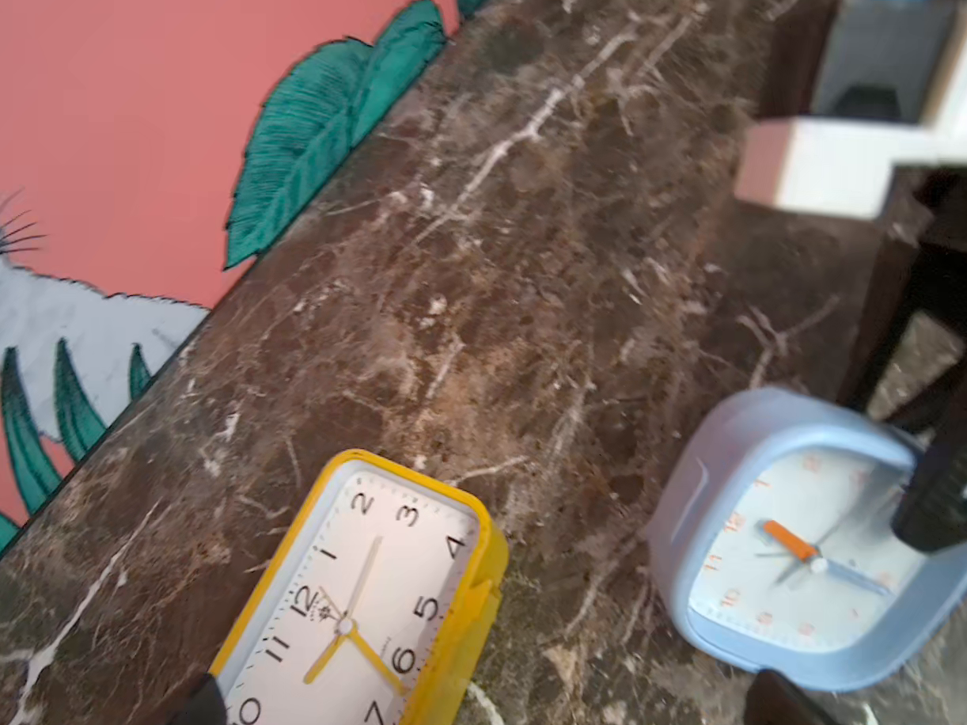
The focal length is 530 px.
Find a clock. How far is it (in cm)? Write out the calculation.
Location: (791, 582)
Edges: (753, 669), (876, 422)
Apparent size = √((876 − 753)² + (669 − 422)²) = 276 px
True size ≈ 9.1 cm
Depth = focal length × true size / apparent size = 530 × 9.1 / 276 = 17.5 cm
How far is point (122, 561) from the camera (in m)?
0.330
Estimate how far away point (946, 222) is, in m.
0.169
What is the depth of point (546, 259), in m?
0.366
